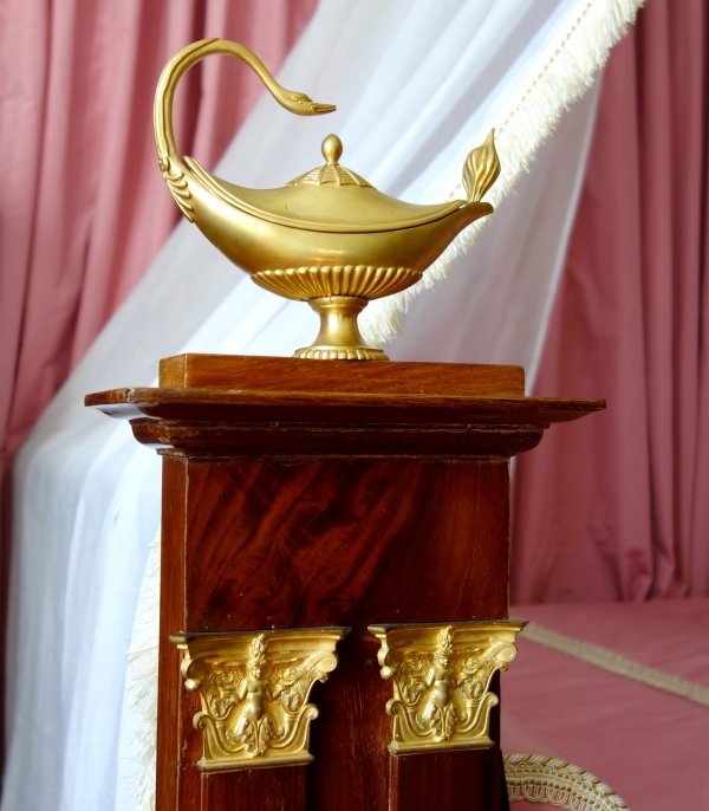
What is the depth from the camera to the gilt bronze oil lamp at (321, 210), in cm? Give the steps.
Opposite edges: (154, 95), (490, 212)
True size across the line of sight ≈ 23.5 cm
Apparent size = √((490 − 154)² + (212 − 95)²) = 356 px
Focal length ≈ 910 px
Depth = focal length × true size / apparent size = 910 × 23.5 / 356 = 60.1 cm
